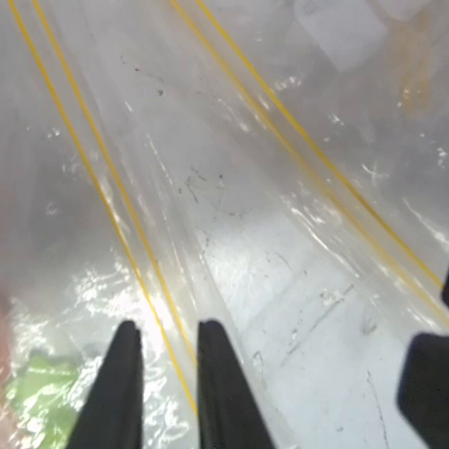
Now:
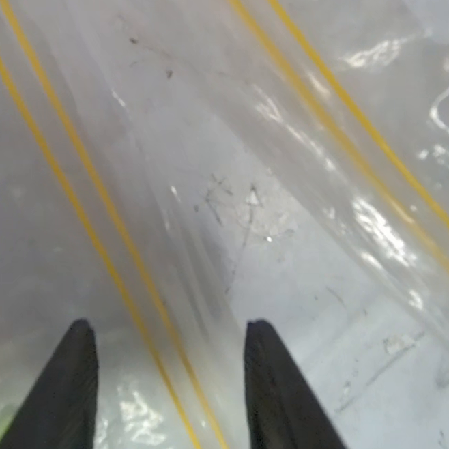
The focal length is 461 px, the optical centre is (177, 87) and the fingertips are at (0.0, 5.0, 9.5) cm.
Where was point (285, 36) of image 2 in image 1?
[240, 65]
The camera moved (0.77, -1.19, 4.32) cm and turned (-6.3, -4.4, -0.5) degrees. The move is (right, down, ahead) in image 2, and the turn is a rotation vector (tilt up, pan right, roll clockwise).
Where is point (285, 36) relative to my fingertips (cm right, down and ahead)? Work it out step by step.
Same point in image 1: (240, 65)
Lens distortion: small
With the camera's turn undone = (240, 65) rotated by (6.3, 4.4, 0.5) degrees = (278, 14)
Shift in y = 14 - 36 = -22 px
Pixels from centre = 14 - 87 = -73 px
Depth = (focal length * move down - pixels from centre * move ahead) / shift = (461 * (-1.19) - (-73) * 4.32) / (-22) = (-548.59 - (-315.36)) / (-22) = -233.23 / (-22) = 10.6 cm
Right of the camera = (x - centre x) * depth / focal length = (285 - 177) * 10.6 / 461 = 2.5 cm
Down from the camera = (y - centre y) * depth / focal length = (36 - 87) * 10.6 / 461 = -1.2 cm
From the fingertips = (right, down, depth) - fingertips = (2.5, -1.2, 10.6) - (0.0, 5.0, 9.5) = (2.5, -6.2, 1.1) cm
Would the fingertips close on that exact spot? no
